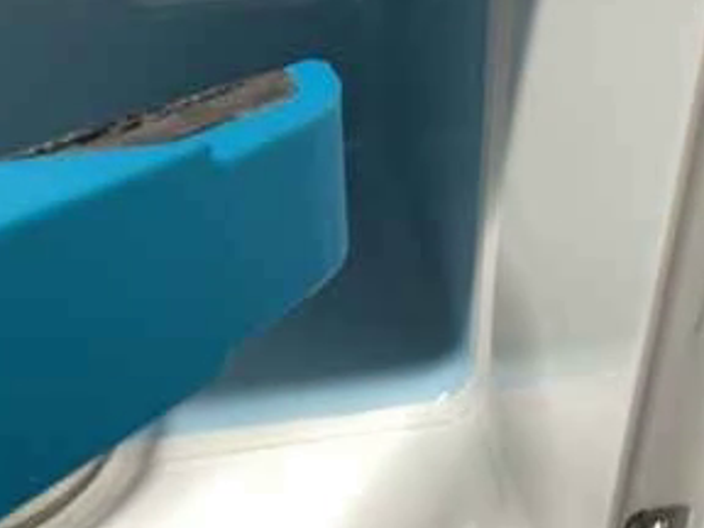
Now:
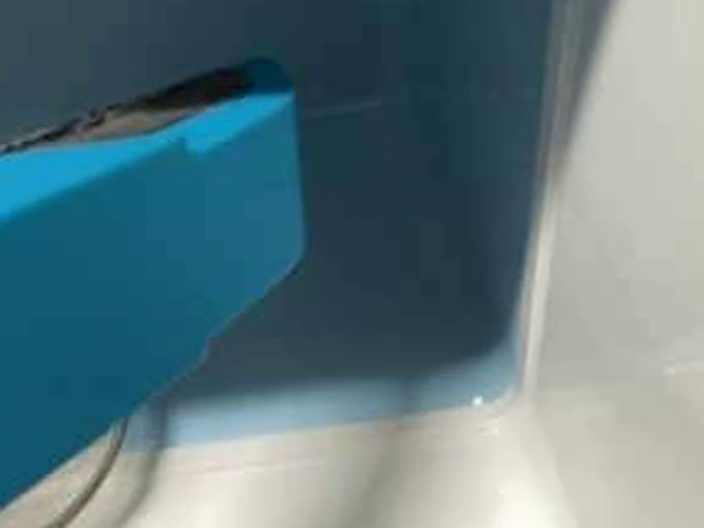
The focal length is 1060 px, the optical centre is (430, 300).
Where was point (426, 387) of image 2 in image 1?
[397, 384]
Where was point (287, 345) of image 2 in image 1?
[272, 351]
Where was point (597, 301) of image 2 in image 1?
[528, 296]
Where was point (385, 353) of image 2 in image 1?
[359, 357]
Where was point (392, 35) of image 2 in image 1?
[371, 80]
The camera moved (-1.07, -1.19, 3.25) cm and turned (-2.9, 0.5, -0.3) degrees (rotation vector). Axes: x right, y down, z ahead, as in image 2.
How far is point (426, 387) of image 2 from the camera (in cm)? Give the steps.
In image 1: (397, 384)
Lens distortion: small
With the camera's turn undone = (397, 384) rotated by (2.9, -0.5, 0.3) degrees = (388, 330)
Parallax in y = 330 − 387 = -57 px
Pixels from centre = 330 − 300 = 30 px
Depth = (focal length × move down − pixels from centre × move ahead) ÷ parallax = (1060 × (-1.19) − 30 × 3.25) ÷ (-57) = (-1261.4 − 97.5) ÷ (-57) = -1358.9 ÷ (-57) = 23.8 cm
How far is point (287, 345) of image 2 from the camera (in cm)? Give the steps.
In image 1: (272, 351)
Lens distortion: small
With the camera's turn undone = (272, 351) rotated by (2.9, -0.5, 0.3) degrees = (263, 296)
Parallax in y = 296 − 345 = -49 px
Pixels from centre = 296 − 300 = -4 px
Depth = (focal length × move down − pixels from centre × move ahead) ÷ parallax = (1060 × (-1.19) − (-4) × 3.25) ÷ (-49) = (-1261.4 − (-13)) ÷ (-49) = -1248.4 ÷ (-49) = 25.5 cm
